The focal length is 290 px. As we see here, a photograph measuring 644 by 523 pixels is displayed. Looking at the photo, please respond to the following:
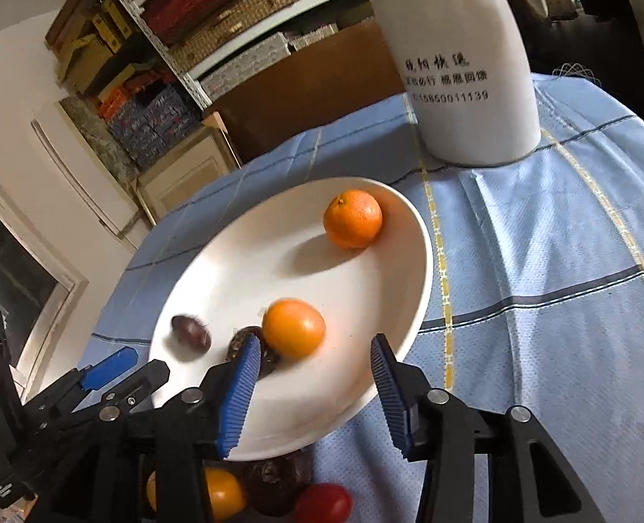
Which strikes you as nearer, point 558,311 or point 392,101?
point 558,311

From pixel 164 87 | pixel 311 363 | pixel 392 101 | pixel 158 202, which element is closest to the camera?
pixel 311 363

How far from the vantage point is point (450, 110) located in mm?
214

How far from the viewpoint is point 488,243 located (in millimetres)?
180

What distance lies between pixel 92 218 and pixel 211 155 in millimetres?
701

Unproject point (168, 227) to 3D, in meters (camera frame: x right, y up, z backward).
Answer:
(-0.332, 0.076, -0.566)

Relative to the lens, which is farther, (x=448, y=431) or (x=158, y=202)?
(x=158, y=202)

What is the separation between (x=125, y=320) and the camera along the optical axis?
0.387 meters

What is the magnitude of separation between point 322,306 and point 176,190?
50.08 inches

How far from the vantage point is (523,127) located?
0.199 m

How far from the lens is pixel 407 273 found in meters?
0.177

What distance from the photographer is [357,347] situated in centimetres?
17.5

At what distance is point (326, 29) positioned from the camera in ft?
2.636

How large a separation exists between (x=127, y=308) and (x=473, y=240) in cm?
50.4

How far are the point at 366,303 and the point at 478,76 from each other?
0.204 m

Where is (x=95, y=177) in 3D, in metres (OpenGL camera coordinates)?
(-1.139, 0.433, -1.090)

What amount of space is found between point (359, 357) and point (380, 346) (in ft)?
0.215

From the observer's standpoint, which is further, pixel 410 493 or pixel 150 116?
pixel 150 116

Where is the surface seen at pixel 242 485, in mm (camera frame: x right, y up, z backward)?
(-48, -136, -133)

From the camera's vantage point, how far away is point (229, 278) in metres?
0.295

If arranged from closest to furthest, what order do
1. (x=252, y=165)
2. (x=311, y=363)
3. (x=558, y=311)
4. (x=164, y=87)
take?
(x=558, y=311) < (x=311, y=363) < (x=252, y=165) < (x=164, y=87)

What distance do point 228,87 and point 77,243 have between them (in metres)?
0.984

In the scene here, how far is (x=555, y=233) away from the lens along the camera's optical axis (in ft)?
0.516
